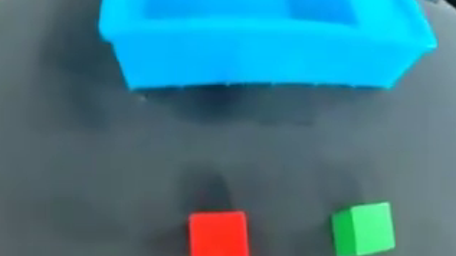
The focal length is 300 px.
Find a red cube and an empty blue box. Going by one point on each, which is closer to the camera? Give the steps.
Red cube: pixel (219, 238), depth ≈ 15.9 cm
Empty blue box: pixel (262, 10), depth ≈ 25.0 cm
Comparison: 15.9 < 25.0
Answer: red cube
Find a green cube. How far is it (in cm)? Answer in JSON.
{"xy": [364, 229], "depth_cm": 16.7}
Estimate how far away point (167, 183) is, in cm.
19.5
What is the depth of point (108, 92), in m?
0.212
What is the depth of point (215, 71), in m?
0.203
